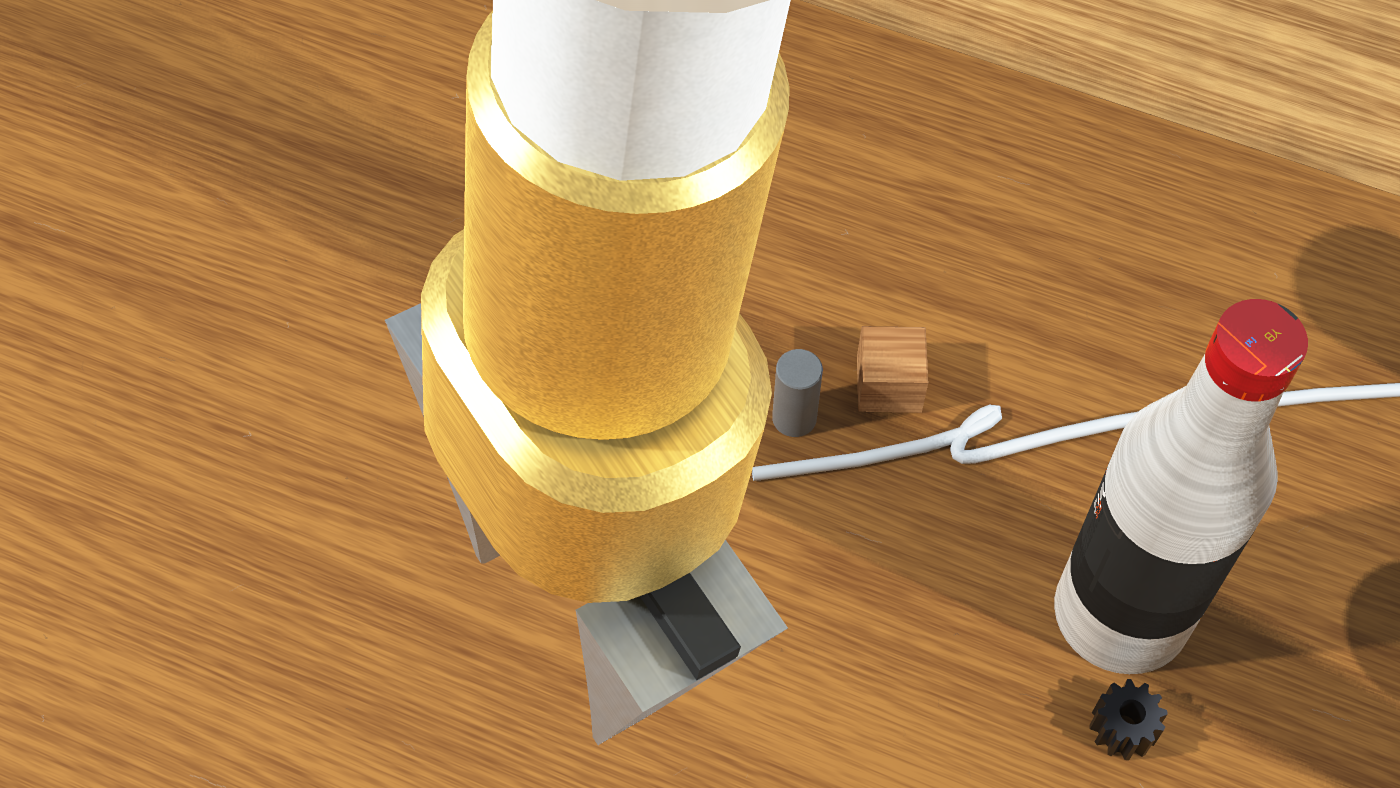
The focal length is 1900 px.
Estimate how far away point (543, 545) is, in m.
0.340
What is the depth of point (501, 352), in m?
0.310
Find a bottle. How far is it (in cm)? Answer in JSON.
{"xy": [1181, 497], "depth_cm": 68.6}
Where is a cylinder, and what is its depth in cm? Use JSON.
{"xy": [797, 392], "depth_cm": 83.5}
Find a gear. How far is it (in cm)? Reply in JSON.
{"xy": [1132, 708], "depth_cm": 79.8}
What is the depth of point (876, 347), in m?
0.861
